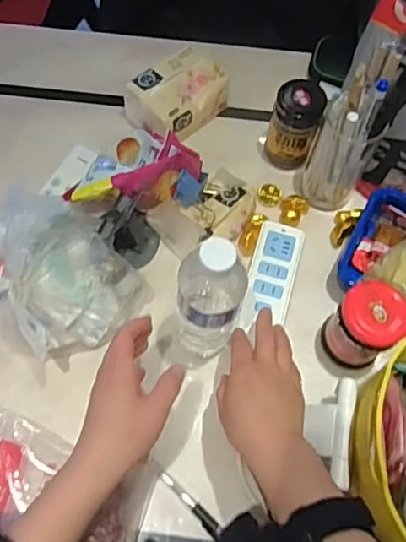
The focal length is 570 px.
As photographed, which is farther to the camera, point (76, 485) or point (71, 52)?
point (71, 52)

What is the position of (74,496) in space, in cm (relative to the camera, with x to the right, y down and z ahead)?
(-9.4, 16.1, 43.0)

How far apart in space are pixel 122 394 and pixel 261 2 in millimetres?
887

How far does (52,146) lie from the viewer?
78.3cm

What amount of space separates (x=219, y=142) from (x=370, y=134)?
0.813ft

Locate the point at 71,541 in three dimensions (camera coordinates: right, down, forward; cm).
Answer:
(-9.2, 18.6, 41.6)

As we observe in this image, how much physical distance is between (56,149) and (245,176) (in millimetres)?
268

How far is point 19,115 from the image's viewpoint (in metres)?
0.79

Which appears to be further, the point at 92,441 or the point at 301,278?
the point at 301,278

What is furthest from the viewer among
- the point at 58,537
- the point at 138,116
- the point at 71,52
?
the point at 71,52

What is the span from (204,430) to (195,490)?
0.06 metres

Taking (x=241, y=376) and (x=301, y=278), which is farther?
(x=301, y=278)

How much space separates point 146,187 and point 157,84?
162 mm

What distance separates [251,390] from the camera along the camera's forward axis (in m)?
0.54

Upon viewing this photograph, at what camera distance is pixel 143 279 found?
69.7cm

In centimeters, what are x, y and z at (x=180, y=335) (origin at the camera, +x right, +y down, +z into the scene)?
(-2.9, 7.5, 69.8)

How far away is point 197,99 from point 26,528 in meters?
0.55

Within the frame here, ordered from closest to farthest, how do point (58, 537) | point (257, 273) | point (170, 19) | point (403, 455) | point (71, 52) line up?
1. point (58, 537)
2. point (403, 455)
3. point (257, 273)
4. point (71, 52)
5. point (170, 19)

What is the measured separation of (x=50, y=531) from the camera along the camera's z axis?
0.41 meters

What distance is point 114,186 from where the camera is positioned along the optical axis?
2.227 ft

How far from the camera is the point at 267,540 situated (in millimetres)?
439

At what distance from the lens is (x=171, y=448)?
64.9 cm

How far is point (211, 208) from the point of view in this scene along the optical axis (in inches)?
27.62
